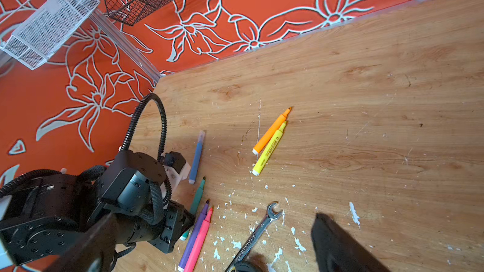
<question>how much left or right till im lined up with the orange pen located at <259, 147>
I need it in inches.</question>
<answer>right: 3.8</answer>
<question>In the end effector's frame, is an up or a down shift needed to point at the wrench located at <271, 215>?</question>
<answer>down</answer>
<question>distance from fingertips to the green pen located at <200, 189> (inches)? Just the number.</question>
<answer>15.3</answer>
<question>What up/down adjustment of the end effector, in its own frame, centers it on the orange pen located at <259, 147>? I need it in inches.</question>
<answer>down: 6.9</answer>
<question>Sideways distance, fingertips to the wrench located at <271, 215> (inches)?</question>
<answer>right: 3.9</answer>
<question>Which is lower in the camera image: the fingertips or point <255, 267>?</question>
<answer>point <255, 267></answer>
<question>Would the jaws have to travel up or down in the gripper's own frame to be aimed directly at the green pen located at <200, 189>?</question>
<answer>down</answer>
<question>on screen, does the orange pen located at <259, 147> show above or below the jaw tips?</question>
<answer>above</answer>
